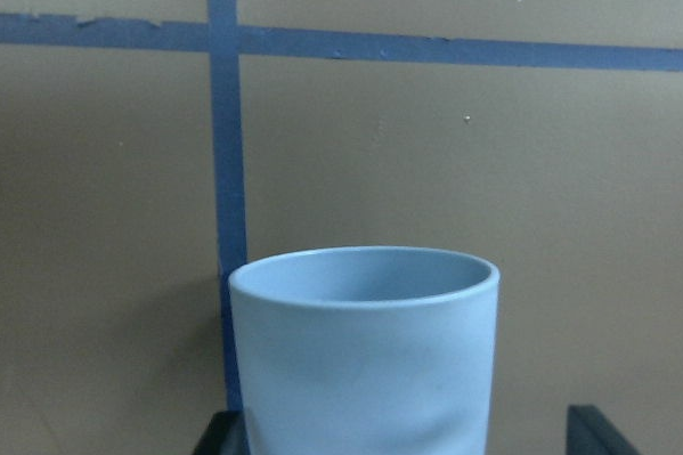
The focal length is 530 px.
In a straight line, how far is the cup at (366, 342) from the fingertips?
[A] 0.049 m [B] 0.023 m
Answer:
A
